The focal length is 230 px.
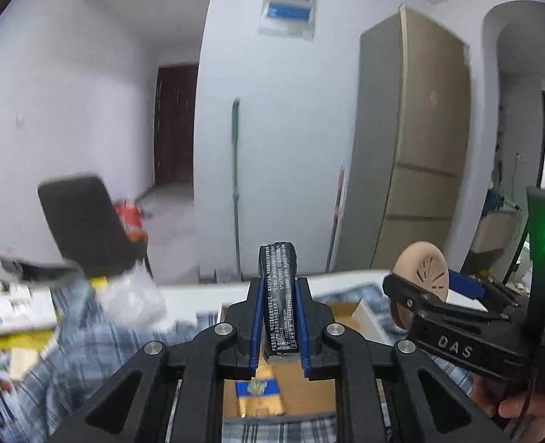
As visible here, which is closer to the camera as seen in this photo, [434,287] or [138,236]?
[434,287]

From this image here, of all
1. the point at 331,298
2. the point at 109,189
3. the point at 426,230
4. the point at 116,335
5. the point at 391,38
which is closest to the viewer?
the point at 116,335

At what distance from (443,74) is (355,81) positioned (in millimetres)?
577

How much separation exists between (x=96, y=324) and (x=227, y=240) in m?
1.23

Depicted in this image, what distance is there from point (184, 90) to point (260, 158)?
3064mm

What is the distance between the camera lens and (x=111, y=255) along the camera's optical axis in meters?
0.77

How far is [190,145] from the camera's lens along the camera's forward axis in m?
3.66

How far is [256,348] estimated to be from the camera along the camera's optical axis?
0.07 metres

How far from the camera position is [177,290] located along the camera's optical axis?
43.7 cm

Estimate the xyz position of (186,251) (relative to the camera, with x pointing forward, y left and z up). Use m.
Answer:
(2.019, 0.785, -0.273)

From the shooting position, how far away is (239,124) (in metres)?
1.22

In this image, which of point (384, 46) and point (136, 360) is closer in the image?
point (136, 360)

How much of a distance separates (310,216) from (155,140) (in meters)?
3.38

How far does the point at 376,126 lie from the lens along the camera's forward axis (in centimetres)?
105.1

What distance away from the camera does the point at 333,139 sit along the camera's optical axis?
1.32 metres

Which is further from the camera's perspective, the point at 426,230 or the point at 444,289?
the point at 426,230

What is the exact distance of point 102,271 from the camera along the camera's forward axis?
2.432 feet

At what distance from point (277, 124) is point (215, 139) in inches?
14.13

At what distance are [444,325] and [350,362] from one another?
7.6 centimetres

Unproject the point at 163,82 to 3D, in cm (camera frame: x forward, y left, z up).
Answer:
(316.7, 189.7, 239.7)

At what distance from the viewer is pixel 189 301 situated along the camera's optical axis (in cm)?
40.9

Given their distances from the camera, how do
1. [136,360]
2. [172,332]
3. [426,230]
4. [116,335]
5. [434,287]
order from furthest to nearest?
1. [426,230]
2. [172,332]
3. [116,335]
4. [434,287]
5. [136,360]

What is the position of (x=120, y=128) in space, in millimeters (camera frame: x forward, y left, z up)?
(2304, 1930, 1178)
